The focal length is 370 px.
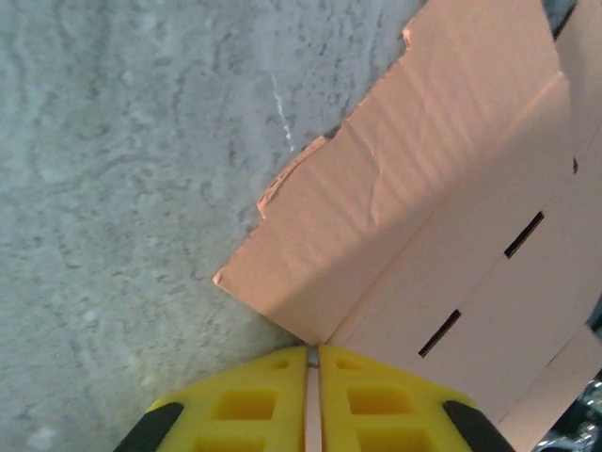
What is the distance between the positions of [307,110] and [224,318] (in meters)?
0.044

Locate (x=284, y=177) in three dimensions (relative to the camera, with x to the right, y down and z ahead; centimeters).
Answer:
(-0.4, -0.9, 7.1)

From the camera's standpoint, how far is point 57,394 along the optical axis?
0.061 m

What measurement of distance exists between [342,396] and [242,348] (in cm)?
2.6

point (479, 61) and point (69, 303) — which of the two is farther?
point (479, 61)

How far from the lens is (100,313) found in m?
0.060

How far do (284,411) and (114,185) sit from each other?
0.147 ft

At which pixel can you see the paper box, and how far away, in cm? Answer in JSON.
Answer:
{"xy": [415, 217], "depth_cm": 9.6}

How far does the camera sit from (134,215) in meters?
0.058

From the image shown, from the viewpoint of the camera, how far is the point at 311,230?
7.9 cm

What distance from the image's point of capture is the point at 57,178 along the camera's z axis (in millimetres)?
50

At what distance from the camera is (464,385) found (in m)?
0.166

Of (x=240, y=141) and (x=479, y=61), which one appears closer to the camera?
(x=240, y=141)

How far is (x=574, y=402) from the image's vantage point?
1.033 ft

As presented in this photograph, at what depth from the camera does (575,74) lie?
11.8 centimetres

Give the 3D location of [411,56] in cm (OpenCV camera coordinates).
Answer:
(2.2, -3.6, 7.7)

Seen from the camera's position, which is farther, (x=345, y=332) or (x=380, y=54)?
(x=345, y=332)

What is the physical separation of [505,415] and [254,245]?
0.226 m
